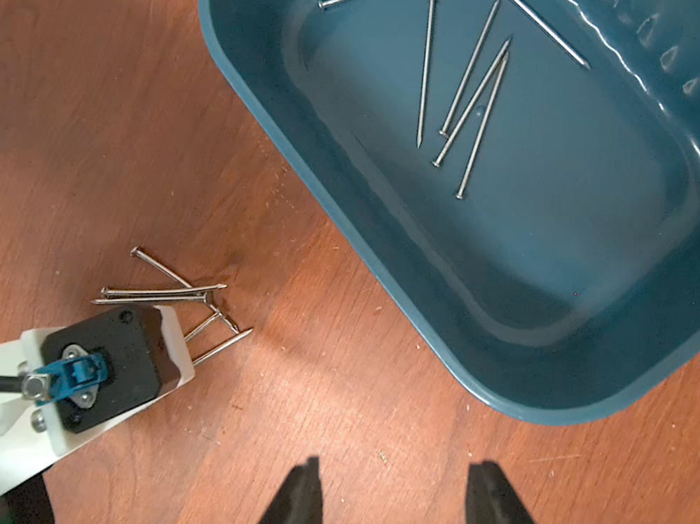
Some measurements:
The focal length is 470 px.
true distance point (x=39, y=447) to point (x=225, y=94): 6.7 inches
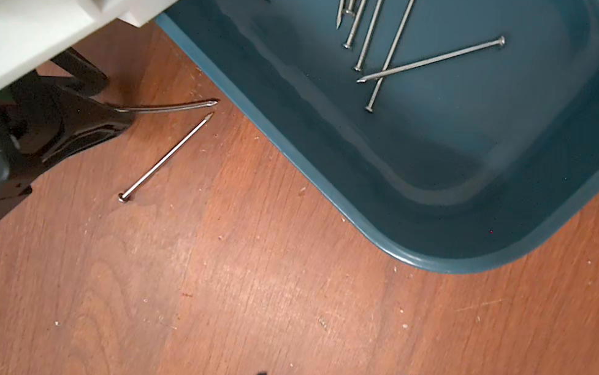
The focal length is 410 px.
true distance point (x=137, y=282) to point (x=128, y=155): 2.8 inches
